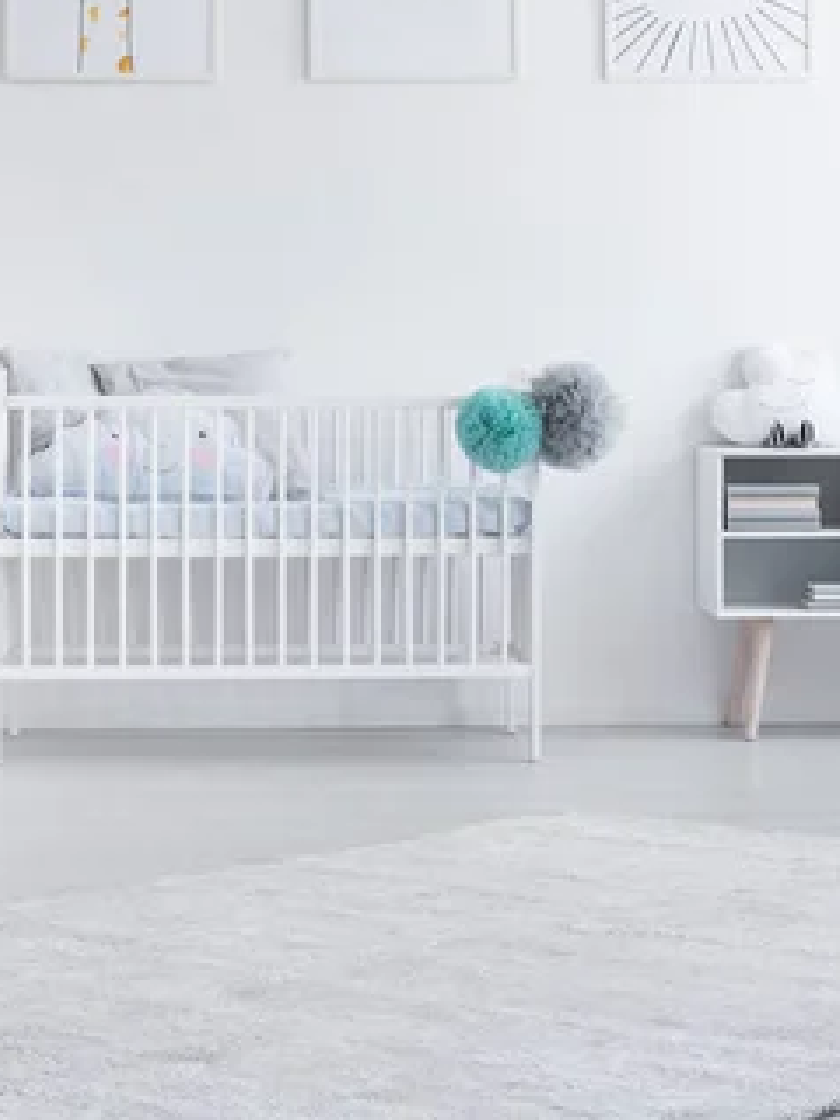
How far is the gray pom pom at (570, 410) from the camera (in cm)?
493.8
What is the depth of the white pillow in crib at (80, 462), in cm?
514.1
